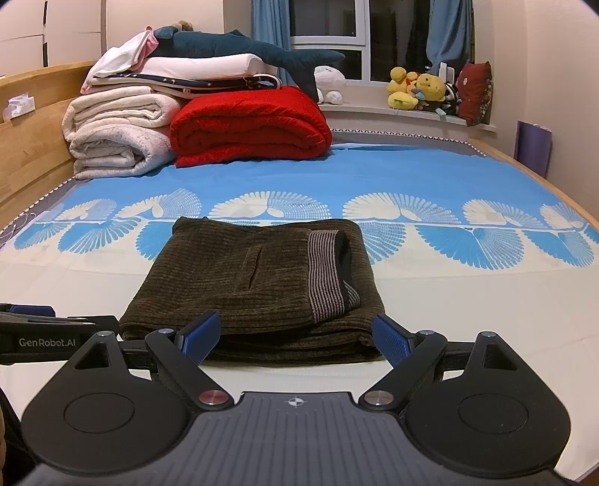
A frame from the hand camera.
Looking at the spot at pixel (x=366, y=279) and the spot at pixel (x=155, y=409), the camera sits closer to the spot at pixel (x=155, y=409).
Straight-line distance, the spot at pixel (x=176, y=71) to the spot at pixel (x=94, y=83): 0.39 m.
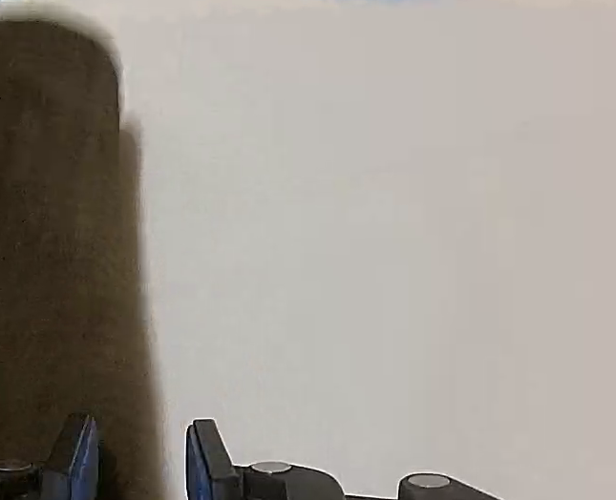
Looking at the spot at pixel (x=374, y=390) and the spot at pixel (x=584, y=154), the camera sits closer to the spot at pixel (x=374, y=390).
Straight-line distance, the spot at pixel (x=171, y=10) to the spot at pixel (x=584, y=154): 0.22 m.
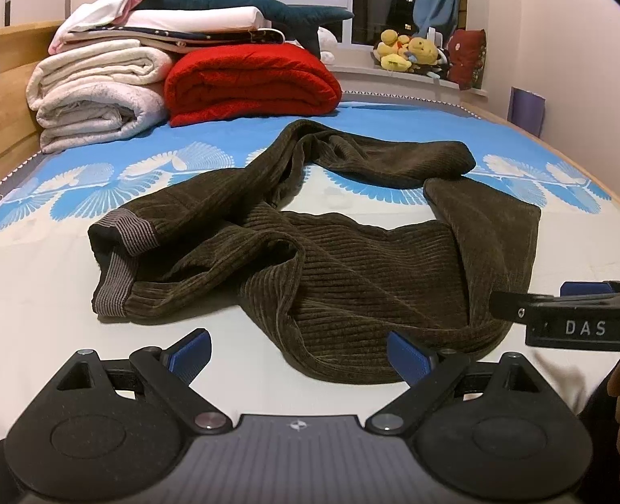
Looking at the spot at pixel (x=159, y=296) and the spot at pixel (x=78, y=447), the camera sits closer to the spot at pixel (x=78, y=447).
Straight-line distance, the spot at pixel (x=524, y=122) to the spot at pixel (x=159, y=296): 1.69 m.
